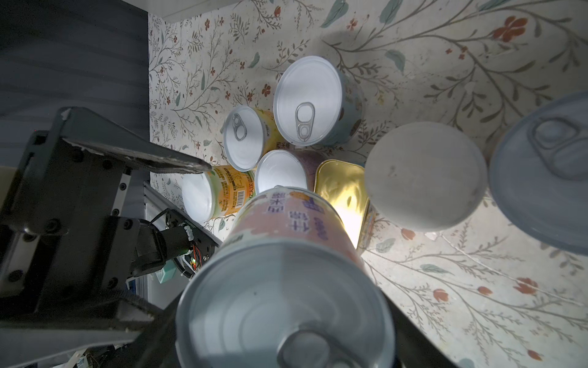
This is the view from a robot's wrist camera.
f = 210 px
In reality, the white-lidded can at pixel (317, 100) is 3.5 inches wide.
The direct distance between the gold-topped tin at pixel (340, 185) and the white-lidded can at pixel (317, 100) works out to 3.0 inches.
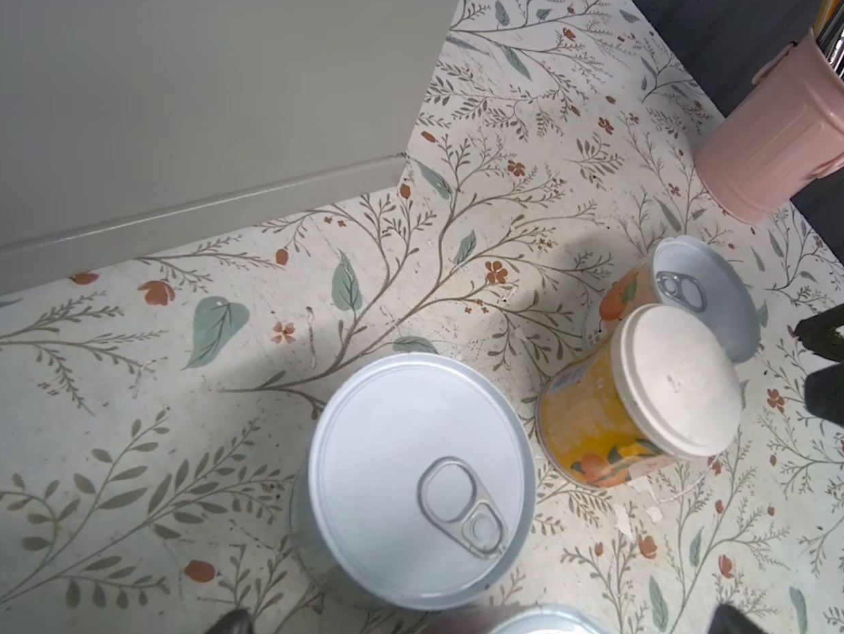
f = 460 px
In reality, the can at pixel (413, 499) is 2.9 inches wide.
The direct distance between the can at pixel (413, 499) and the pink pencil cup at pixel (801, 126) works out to 16.2 inches.
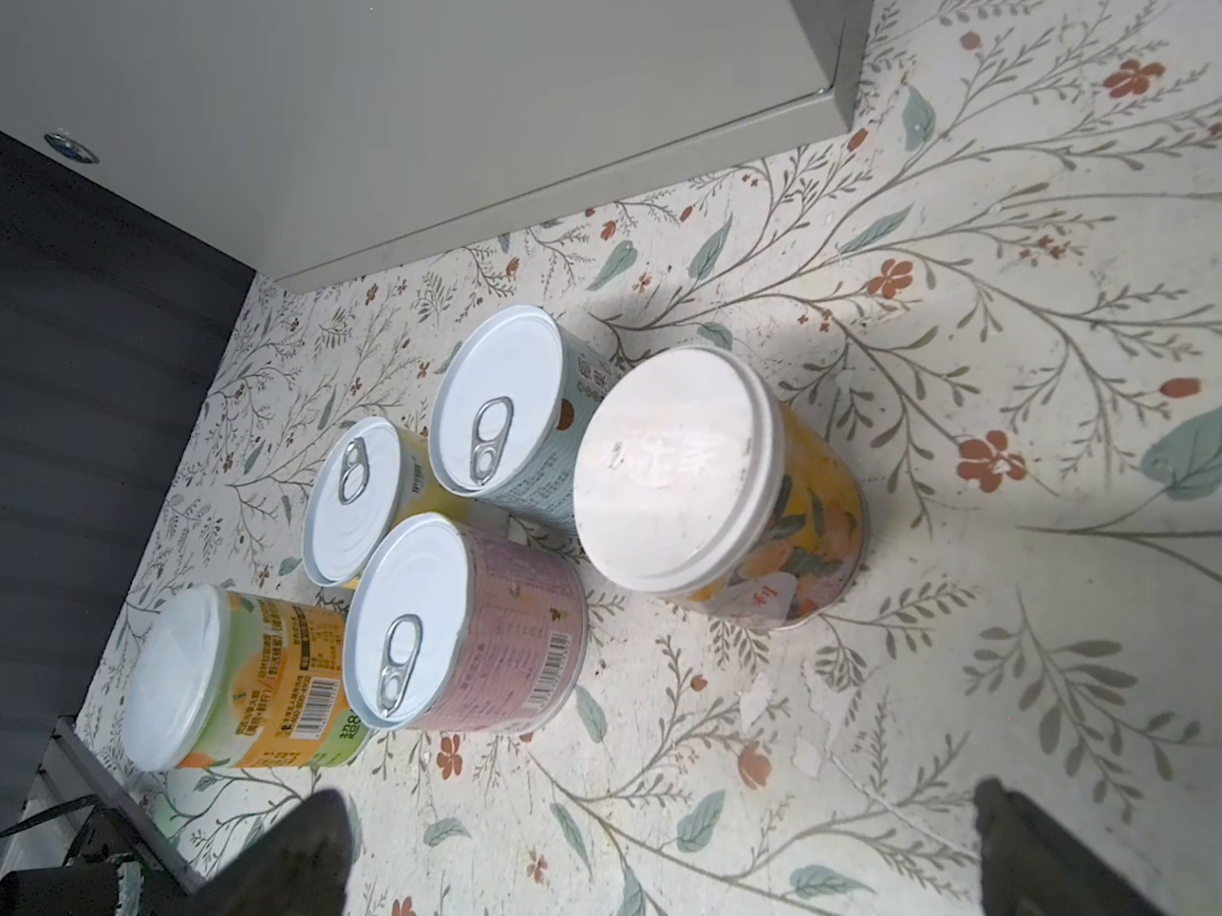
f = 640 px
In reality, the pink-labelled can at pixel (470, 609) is 3.8 inches wide.
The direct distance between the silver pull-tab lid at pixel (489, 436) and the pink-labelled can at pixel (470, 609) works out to 2.5 inches.
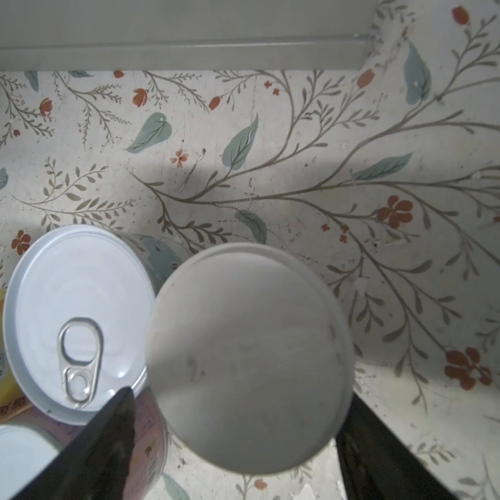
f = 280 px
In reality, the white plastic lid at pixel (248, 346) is 2.4 inches wide.
